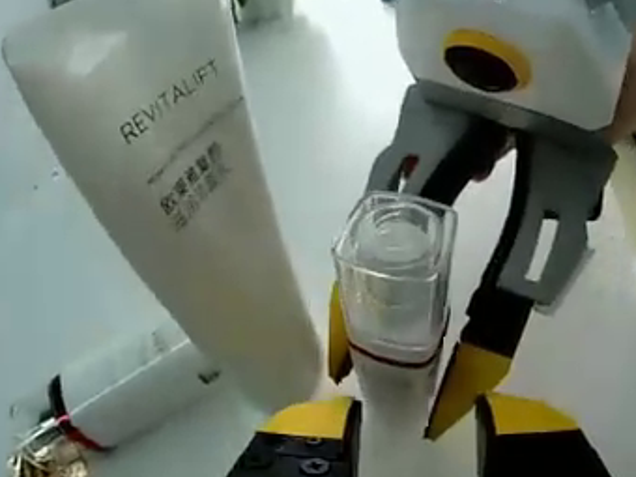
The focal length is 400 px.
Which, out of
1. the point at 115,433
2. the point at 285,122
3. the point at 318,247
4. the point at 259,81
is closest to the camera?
the point at 115,433

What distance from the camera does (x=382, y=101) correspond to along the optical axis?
16.45 inches

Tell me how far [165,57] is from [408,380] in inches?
4.56

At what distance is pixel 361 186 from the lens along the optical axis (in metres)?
0.309

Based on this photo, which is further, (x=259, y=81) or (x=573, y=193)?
(x=259, y=81)

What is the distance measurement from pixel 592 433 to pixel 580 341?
5.6 cm

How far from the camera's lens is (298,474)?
0.228 ft

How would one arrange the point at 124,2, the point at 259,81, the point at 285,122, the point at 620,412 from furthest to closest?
the point at 259,81 > the point at 285,122 > the point at 620,412 > the point at 124,2

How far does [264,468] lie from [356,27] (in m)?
0.765

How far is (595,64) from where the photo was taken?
0.257 ft

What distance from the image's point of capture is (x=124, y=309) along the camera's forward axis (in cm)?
25.3

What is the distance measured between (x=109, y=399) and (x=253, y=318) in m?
0.118

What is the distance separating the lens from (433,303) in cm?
9.9

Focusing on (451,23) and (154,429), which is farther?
(154,429)

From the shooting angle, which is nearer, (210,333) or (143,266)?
(143,266)

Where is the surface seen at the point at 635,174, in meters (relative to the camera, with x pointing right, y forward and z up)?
(1.520, 1.458, 0.302)

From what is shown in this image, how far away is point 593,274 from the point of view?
8.26 inches

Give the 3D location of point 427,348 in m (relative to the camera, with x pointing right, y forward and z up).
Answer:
(0.031, 0.109, -0.032)

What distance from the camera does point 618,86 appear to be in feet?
0.279

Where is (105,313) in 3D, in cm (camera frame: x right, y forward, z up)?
(-15.5, 25.3, -5.4)

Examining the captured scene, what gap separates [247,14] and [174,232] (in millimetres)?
867

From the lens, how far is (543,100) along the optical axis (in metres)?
0.098

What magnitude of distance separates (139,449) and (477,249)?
0.791 ft
